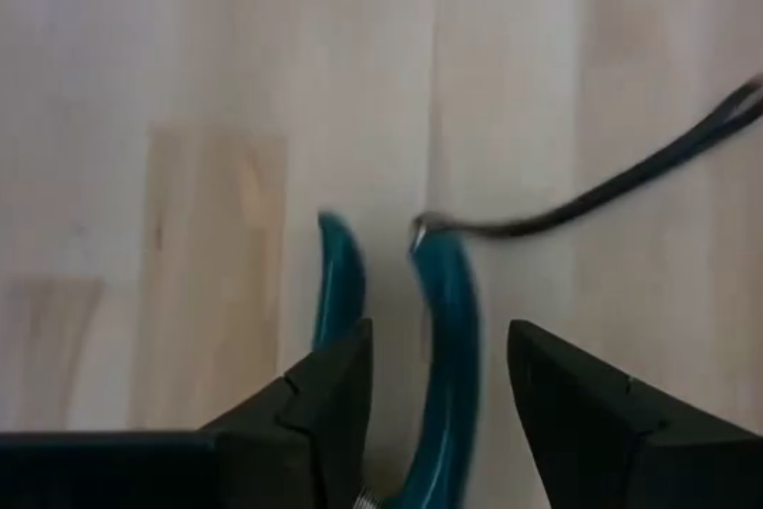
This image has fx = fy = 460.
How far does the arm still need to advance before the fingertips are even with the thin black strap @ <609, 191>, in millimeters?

44 mm.

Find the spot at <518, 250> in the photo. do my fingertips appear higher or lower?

Lower.

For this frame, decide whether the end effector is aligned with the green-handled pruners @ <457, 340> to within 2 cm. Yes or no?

Yes.

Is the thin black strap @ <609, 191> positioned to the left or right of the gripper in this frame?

Right.

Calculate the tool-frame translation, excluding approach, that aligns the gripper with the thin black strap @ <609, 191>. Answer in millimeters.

55 mm right and 27 mm up.

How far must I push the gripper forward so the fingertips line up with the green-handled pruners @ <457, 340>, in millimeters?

12 mm.

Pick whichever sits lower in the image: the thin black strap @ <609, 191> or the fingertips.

The fingertips.

